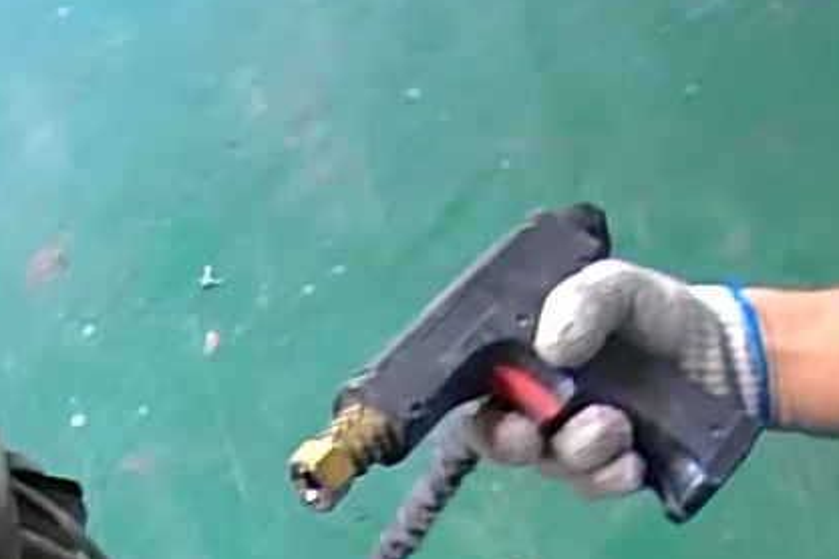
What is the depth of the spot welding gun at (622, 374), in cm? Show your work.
Endpoints: (292, 454), (749, 454)
Physical size ≈ 19.9 cm
Size in the image = 749 - 292 = 457 px
Focal length ≈ 1140 px
Distance = focal length * physical size / size in the image = 1140 * 19.9 / 457 = 49.6 cm
